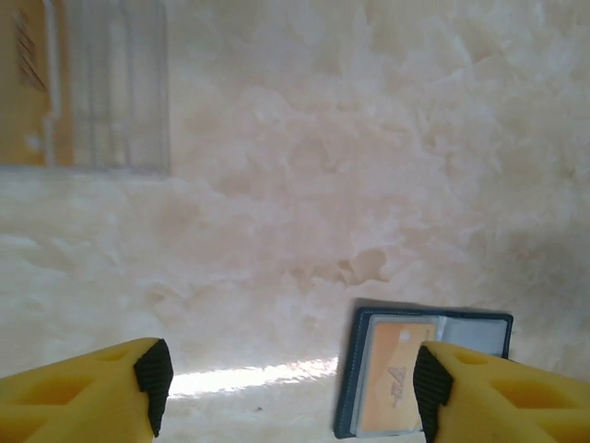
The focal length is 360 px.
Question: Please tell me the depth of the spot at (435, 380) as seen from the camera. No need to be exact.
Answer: The spot at (435, 380) sits about 3 in away.

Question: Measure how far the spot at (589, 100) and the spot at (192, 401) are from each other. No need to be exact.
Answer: 16 in

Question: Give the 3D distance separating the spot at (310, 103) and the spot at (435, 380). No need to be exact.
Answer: Somewhere around 8 in.

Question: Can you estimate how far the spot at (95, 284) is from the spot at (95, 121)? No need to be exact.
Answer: Straight line: 4 in.

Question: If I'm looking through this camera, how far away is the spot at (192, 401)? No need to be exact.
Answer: Maybe 10 in.

